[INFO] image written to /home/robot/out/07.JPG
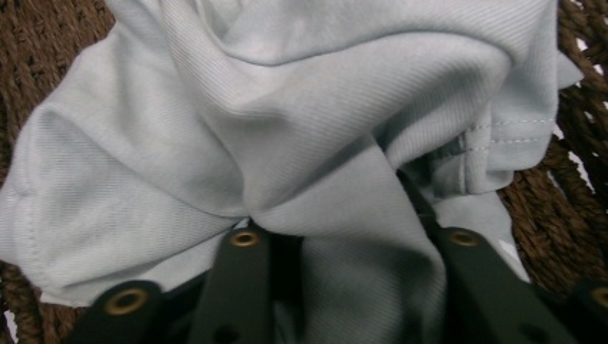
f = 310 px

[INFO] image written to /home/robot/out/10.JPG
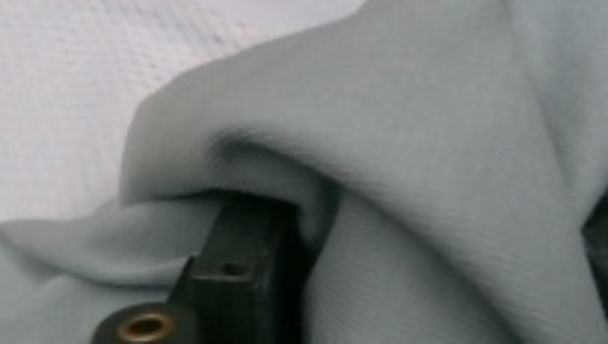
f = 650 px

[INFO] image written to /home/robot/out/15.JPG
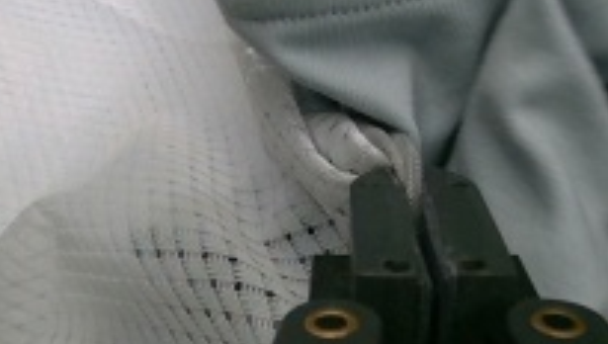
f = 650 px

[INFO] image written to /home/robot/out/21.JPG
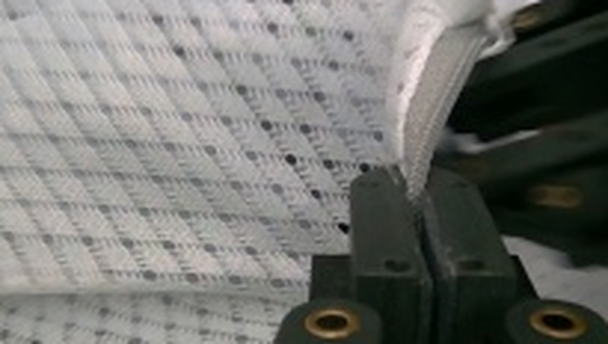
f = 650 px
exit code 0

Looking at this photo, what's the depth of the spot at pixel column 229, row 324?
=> 4.8 inches
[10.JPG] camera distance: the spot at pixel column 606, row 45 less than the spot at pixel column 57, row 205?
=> yes
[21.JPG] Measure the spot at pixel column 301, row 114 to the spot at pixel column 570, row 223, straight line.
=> 2.1 inches
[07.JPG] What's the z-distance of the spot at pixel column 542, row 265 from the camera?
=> 5.2 inches
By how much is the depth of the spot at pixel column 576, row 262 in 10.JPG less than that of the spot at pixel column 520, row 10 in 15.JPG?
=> 1.4 inches
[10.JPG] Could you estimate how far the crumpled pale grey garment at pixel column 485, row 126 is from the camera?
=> 3.0 inches
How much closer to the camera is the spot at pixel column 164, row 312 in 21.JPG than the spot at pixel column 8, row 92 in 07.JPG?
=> 1.4 inches
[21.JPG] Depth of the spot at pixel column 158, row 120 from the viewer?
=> 5.1 inches
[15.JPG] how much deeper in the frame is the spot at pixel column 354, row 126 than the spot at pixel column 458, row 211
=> 1.2 inches
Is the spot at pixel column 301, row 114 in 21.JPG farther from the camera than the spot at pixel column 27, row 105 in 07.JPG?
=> no
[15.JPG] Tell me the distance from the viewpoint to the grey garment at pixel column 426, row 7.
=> 4.4 inches
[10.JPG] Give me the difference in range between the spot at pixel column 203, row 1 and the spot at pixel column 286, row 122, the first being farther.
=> 8.3 inches
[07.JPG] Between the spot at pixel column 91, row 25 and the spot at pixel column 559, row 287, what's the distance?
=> 10.2 inches
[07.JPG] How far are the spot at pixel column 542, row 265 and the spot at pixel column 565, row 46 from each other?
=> 4.1 inches
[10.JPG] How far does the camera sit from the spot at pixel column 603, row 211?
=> 3.6 inches
